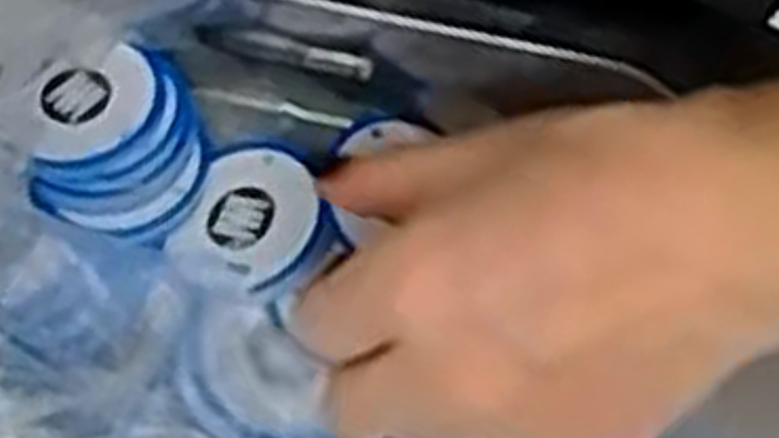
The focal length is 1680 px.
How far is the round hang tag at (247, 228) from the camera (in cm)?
45.9
